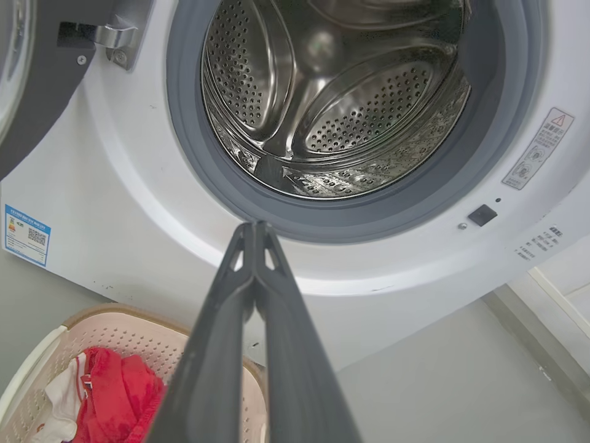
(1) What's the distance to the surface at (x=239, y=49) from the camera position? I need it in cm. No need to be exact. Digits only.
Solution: 63
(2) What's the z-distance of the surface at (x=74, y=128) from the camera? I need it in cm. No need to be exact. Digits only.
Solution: 30
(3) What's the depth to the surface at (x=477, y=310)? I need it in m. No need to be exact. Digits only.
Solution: 1.35
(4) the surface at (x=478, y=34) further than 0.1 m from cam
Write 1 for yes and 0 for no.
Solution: 1
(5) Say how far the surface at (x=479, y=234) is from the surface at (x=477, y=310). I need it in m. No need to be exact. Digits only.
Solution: 1.16
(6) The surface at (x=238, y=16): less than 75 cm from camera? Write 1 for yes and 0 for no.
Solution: 1
